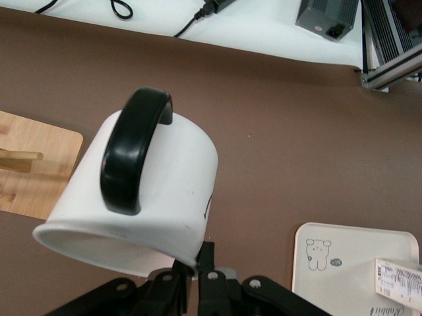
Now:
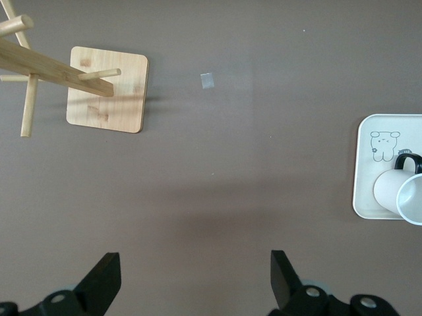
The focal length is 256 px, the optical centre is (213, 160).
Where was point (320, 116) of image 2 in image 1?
[260, 220]
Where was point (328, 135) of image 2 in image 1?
[267, 240]
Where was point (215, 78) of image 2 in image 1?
hidden
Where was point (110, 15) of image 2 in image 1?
[49, 85]
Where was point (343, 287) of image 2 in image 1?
out of view
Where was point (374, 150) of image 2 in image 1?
[310, 258]
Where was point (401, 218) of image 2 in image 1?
out of view
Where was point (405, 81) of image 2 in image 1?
[332, 194]
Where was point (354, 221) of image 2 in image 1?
out of view
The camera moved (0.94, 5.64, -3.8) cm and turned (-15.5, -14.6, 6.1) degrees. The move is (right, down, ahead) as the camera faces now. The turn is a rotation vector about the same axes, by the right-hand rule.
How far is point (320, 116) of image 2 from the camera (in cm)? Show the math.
Match in image 1: (260, 220)
Lens distortion: small
Without the rotation = (260, 220) rotated by (15.5, 14.6, -6.1) degrees = (333, 142)
Parallax in y = 142 - 116 = 26 px
Pixels from centre = 142 - 160 = -18 px
Depth = (focal length * move down - pixels from centre * move ahead) / parallax = (256 * 5.64 - (-18) * (-3.8)) / 26 = (1443.84 - 68.4) / 26 = 1375.44 / 26 = 52.9 cm
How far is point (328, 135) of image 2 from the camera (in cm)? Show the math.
Match in image 1: (267, 240)
Lens distortion: small
Without the rotation = (267, 240) rotated by (15.5, 14.6, -6.1) degrees = (342, 162)
Parallax in y = 162 - 135 = 27 px
Pixels from centre = 162 - 160 = 2 px
Depth = (focal length * move down - pixels from centre * move ahead) / parallax = (256 * 5.64 - 2 * (-3.8)) / 27 = (1443.84 - (-7.6)) / 27 = 1451.44 / 27 = 53.8 cm
